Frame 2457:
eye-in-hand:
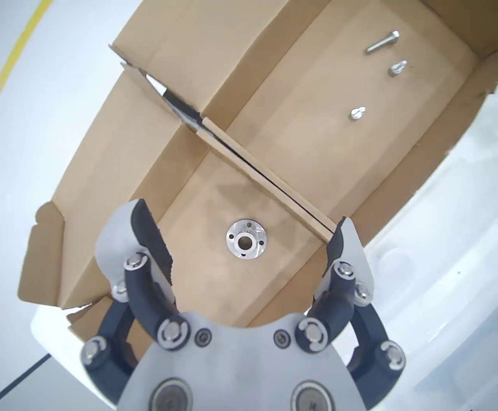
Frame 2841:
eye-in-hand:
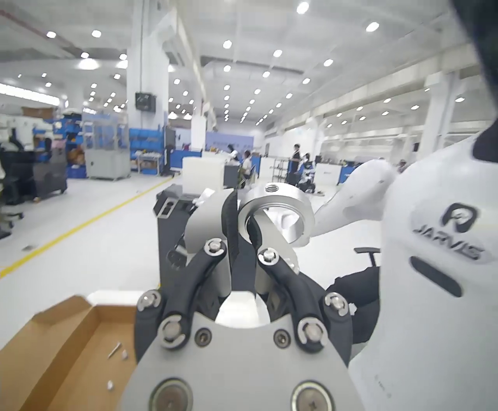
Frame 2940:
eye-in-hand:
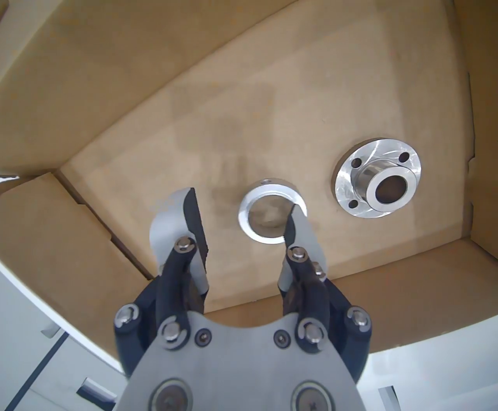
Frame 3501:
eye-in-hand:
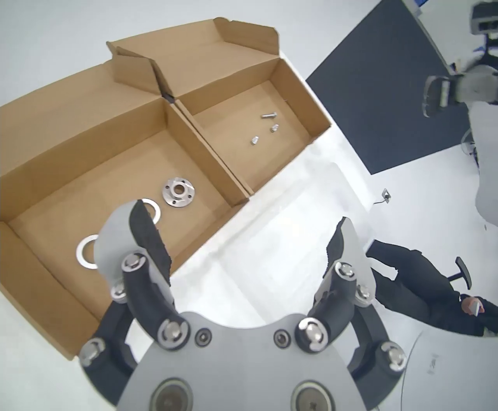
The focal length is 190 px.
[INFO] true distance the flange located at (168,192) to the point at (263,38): 45.2 cm
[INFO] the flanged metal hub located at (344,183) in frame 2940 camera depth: 12.5 cm
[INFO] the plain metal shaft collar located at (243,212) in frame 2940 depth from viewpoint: 14.1 cm
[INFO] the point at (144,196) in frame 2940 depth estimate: 15.3 cm
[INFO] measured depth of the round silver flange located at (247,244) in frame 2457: 25.7 cm
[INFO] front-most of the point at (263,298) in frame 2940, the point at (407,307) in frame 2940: the point at (407,307) in frame 2940
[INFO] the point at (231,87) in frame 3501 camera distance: 40.7 cm
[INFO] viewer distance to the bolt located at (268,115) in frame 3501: 46.2 cm
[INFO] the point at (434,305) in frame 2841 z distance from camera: 21.0 cm
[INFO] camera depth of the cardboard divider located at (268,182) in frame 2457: 18.8 cm
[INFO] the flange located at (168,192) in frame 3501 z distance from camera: 33.0 cm
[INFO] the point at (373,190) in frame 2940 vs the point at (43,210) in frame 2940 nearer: the point at (373,190) in frame 2940
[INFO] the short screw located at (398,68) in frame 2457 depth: 20.5 cm
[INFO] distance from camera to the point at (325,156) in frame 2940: 12.6 cm
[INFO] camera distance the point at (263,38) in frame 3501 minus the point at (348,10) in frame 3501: -208.1 cm
